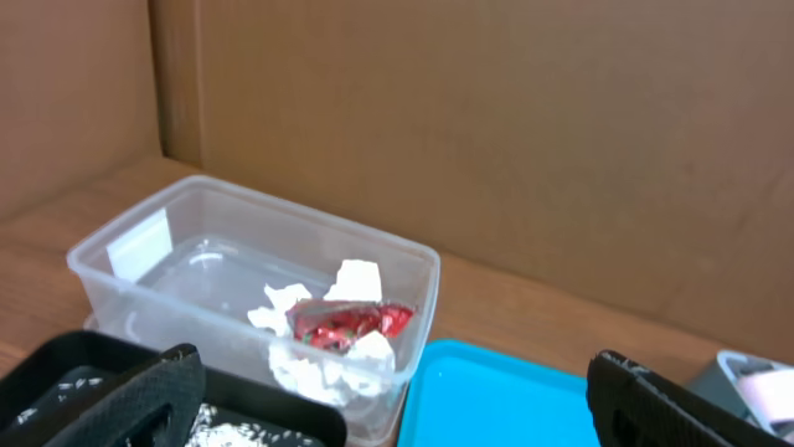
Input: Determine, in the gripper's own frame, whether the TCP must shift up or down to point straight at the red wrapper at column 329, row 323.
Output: Down
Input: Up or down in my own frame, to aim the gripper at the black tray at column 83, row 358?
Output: Down
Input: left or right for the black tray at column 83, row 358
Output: Left
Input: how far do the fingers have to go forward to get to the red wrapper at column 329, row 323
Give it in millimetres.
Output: 244 mm
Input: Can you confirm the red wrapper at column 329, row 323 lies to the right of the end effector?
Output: No
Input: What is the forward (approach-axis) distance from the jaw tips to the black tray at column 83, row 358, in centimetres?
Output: 20.0 cm
